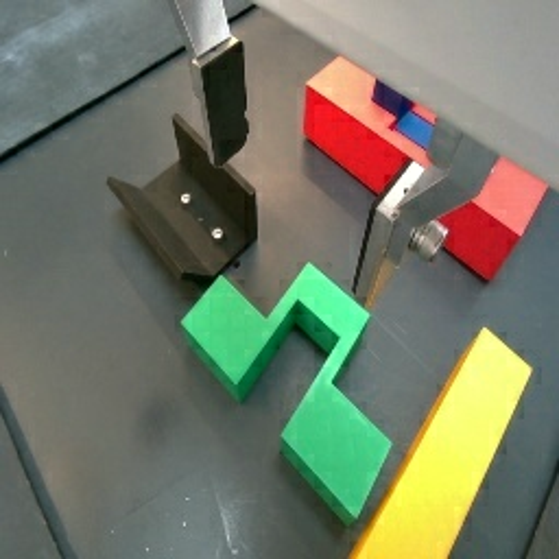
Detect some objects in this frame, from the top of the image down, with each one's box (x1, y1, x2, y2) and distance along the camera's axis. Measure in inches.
- red block: [304, 57, 546, 280]; 13.8 in
- blue block: [371, 81, 413, 118]; 13.3 in
- blue block: [395, 111, 432, 148]; 13.6 in
- black metal bracket: [107, 116, 258, 280]; 13.5 in
- green zigzag block: [181, 264, 391, 524]; 8.9 in
- yellow rectangular block: [352, 330, 531, 559]; 8.1 in

